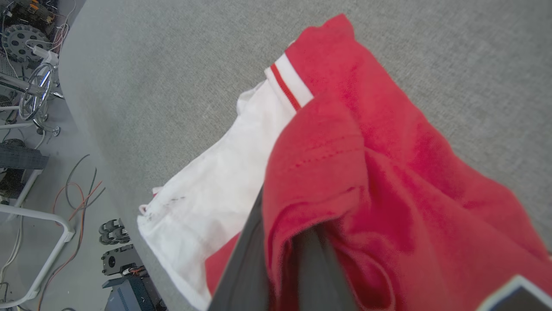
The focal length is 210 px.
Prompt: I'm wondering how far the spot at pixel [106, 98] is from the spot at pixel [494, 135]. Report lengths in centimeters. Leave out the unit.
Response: 34.4

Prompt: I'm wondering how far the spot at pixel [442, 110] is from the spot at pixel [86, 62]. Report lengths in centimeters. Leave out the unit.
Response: 40.6

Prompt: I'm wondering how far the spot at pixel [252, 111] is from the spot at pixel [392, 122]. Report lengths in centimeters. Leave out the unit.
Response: 7.4

